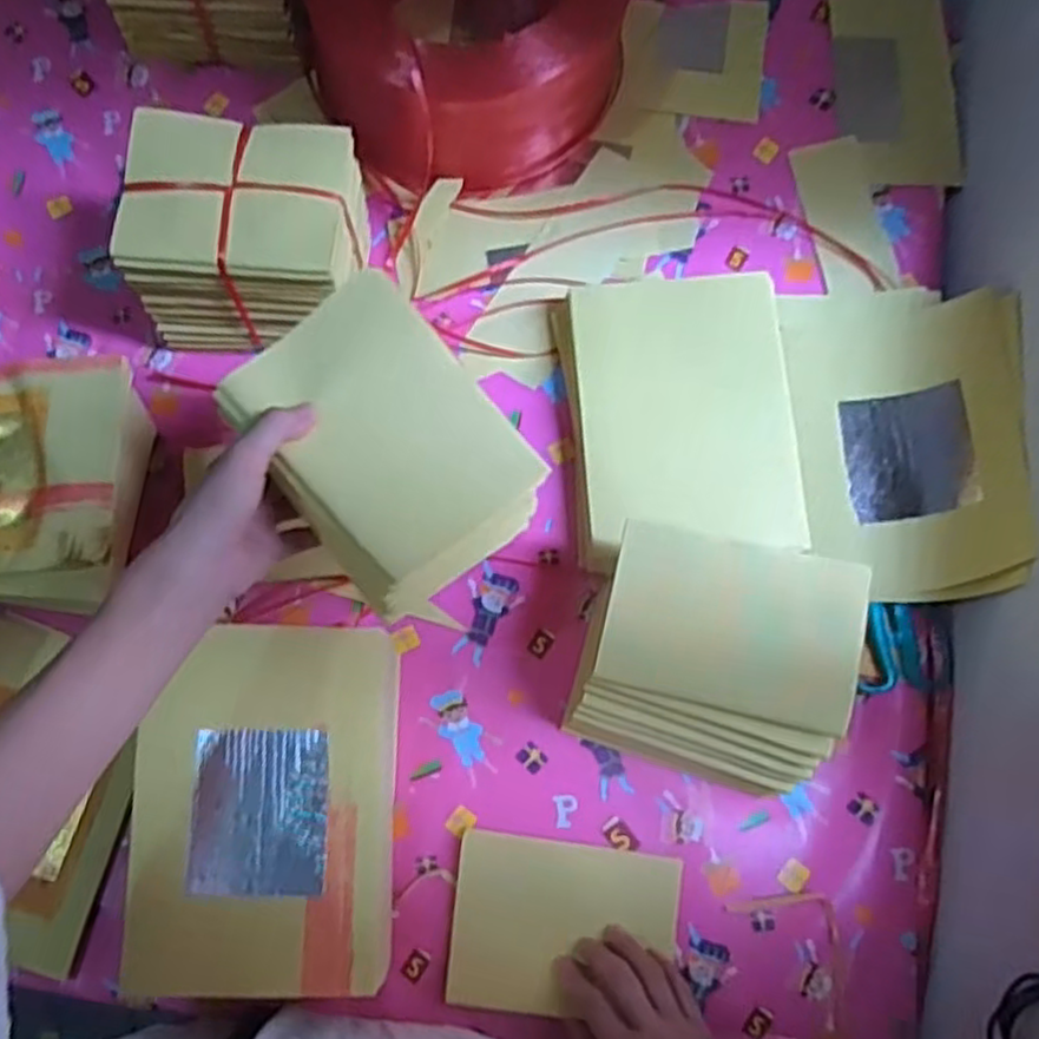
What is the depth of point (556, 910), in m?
0.618
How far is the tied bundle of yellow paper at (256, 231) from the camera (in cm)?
66.9
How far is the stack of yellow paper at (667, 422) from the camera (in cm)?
67.5
